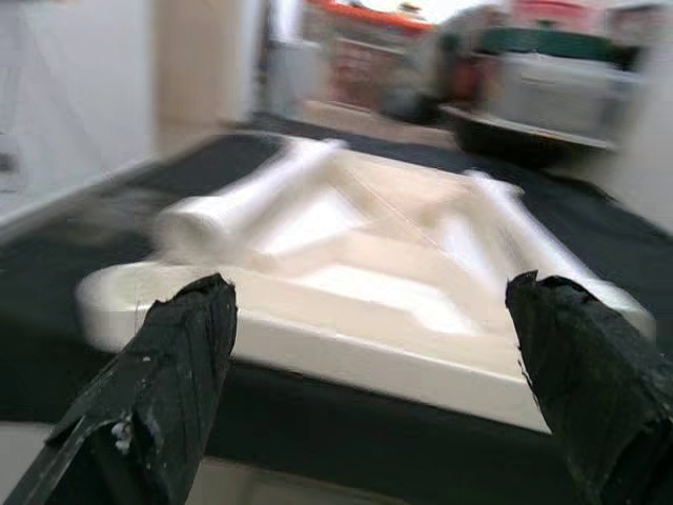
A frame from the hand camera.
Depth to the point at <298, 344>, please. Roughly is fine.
approx. 258 millimeters
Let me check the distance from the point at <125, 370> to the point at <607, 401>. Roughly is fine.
approx. 77 millimeters
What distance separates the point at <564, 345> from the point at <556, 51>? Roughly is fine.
approx. 1025 millimeters
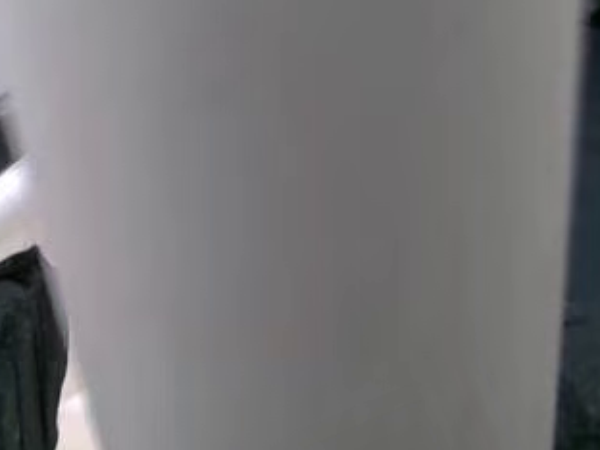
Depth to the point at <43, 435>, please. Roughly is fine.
approx. 80 millimeters
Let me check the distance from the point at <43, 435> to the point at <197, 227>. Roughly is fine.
approx. 40 millimeters
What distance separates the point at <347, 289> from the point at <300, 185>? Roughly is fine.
approx. 8 millimeters
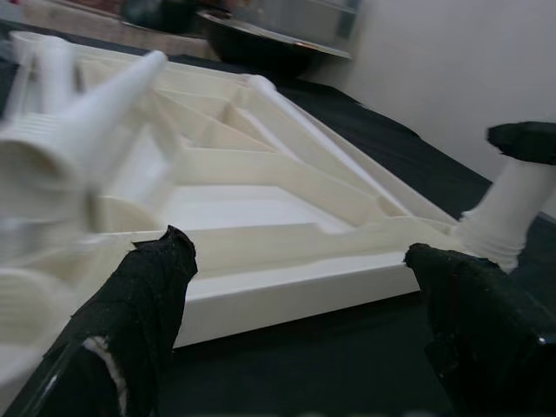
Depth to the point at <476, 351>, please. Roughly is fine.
approx. 72 millimeters
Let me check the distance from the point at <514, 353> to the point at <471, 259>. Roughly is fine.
approx. 24 millimeters
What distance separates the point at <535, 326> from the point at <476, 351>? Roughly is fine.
approx. 14 millimeters
